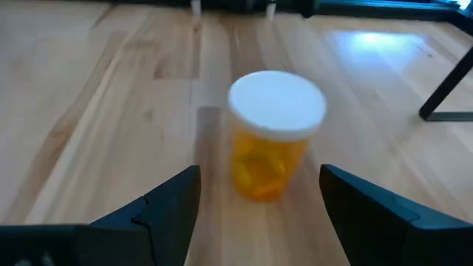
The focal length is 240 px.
State the lateral offset of the white cap with respect to the gripper tips. Roughly is fine. Reply in plain English.

Taken left-right from the claw, the white cap is located 6 millimetres to the right.

How far away does the white cap sit from the point where this was shot? Roughly is fine. Reply in plain English.

From the look of it, the white cap is 114 millimetres from the camera.

In this camera frame, is the white cap above or below where the gripper is pointing, i.e. should it move up or down? Reply in plain English.

Per the wrist feed, pointing the jaws at the white cap needs a move up.

